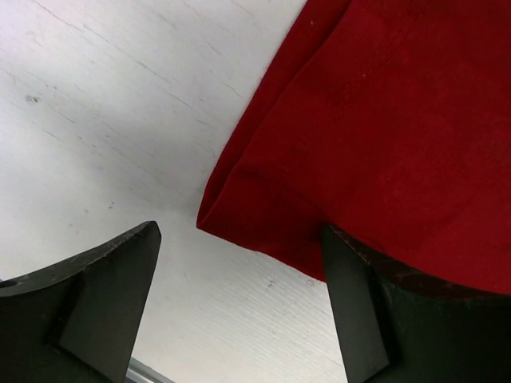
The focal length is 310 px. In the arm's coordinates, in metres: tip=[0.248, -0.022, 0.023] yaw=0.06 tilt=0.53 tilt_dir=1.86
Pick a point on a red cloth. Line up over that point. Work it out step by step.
Red cloth: pixel (373, 131)
Spot straight below the gripper: (241, 221)
Gap right in the picture ≈ 0.057 m
Gap up in the picture ≈ 0.047 m
Picture right, in the arm's axes = (cos(yaw), sin(yaw)) = (cos(0.06), sin(0.06)) = (0.998, 0.060)
Picture up, in the arm's axes = (-sin(yaw), cos(yaw)) = (-0.060, 0.998)
Move = gap right × picture right + gap up × picture up = 0.057 × (0.998, 0.060) + 0.047 × (-0.060, 0.998) = (0.054, 0.050) m
Target = tip + move = (0.248, -0.022) + (0.054, 0.050) = (0.302, 0.028) m
Distance to move = √(0.054² + 0.050²) = 0.074 m
Lined up to begin with (within 0.02 m)? 0.074 ≥ 0.02, so no
